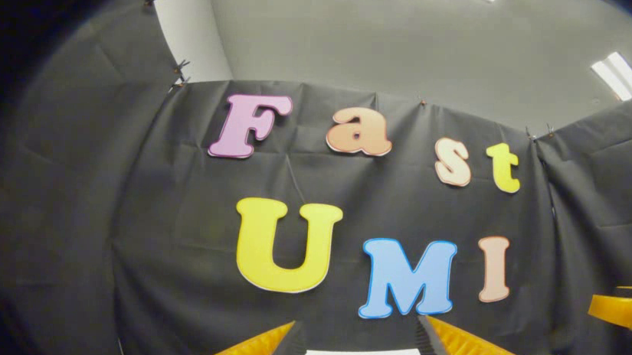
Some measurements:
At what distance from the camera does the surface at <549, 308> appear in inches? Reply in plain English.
Estimated at 20.8 inches.
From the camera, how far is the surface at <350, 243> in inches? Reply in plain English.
Estimated at 30.0 inches.
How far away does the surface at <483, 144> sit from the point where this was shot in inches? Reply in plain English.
It's 40.3 inches away.
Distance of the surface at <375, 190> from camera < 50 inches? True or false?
true
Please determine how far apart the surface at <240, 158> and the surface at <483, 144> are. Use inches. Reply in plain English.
Estimated: 44.3 inches.
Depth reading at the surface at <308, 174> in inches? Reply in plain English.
34.5 inches or so.
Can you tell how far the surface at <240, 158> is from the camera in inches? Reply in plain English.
Roughly 35.1 inches.
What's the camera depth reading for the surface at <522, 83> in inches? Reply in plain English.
Approximately 66.3 inches.
